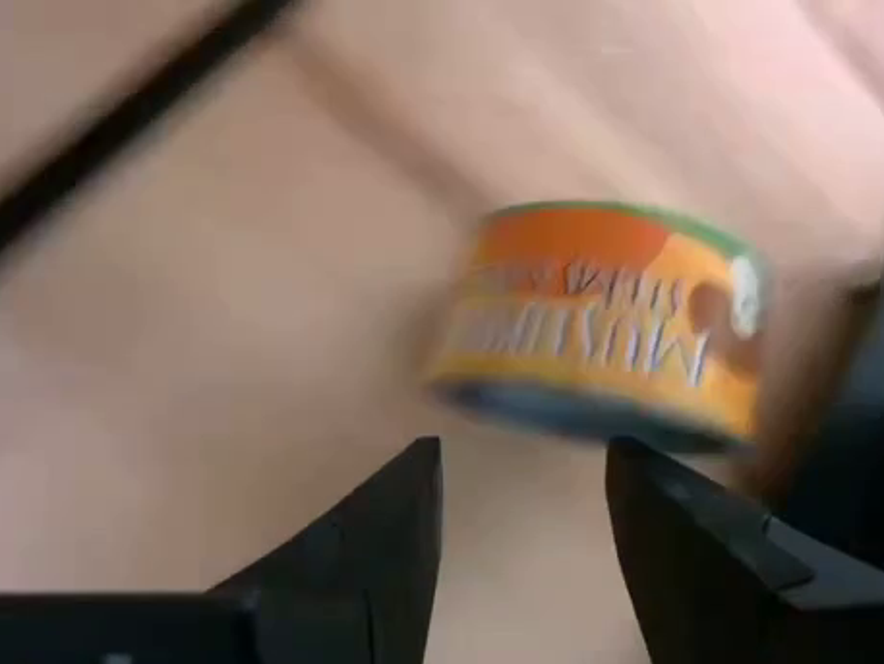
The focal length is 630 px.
What is the fingertip distance to the orange-labelled can at (604, 318)? Use cm.
2.8 cm, roughly.
